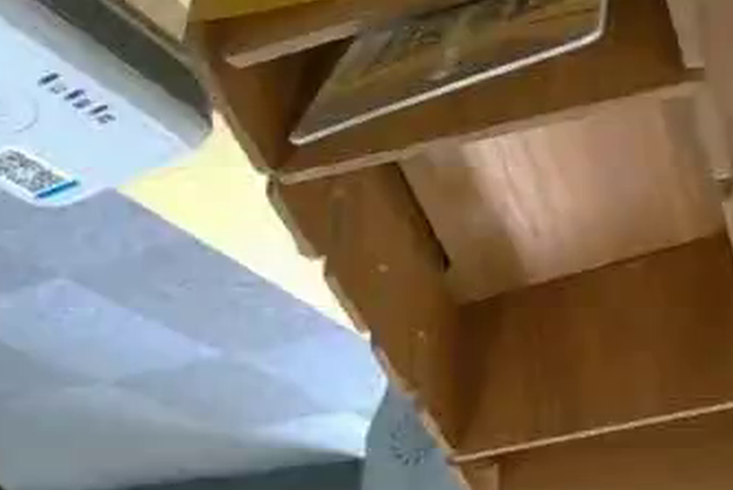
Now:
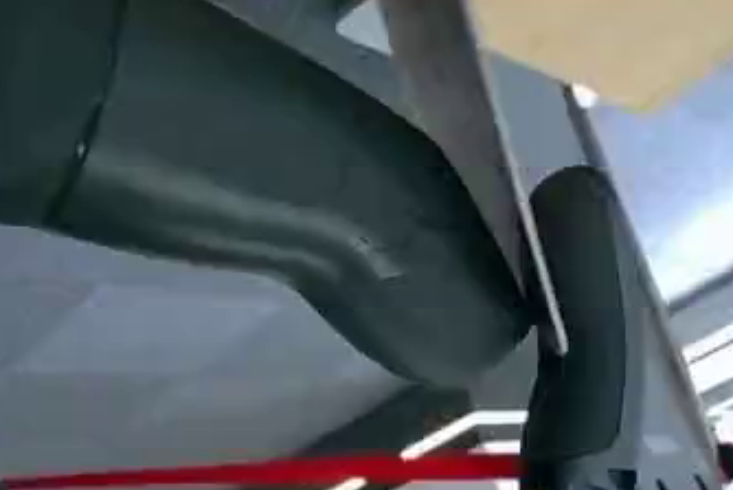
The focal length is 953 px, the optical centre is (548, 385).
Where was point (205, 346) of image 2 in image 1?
[132, 362]
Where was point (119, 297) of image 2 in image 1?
[72, 294]
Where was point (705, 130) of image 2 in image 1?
hidden
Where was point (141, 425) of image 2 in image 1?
[37, 404]
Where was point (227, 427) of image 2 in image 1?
[118, 435]
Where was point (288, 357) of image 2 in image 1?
[207, 399]
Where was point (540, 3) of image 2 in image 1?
hidden
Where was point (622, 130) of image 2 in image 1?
hidden
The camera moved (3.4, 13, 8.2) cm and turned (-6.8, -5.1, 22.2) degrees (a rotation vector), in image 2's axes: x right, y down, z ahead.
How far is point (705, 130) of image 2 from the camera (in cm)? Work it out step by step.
Same point in image 1: hidden, so can't triangulate
Estimated depth ≈ 250.3 cm
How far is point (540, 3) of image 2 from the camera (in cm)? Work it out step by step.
Same point in image 1: hidden, so can't triangulate
Estimated depth ≈ 49.8 cm
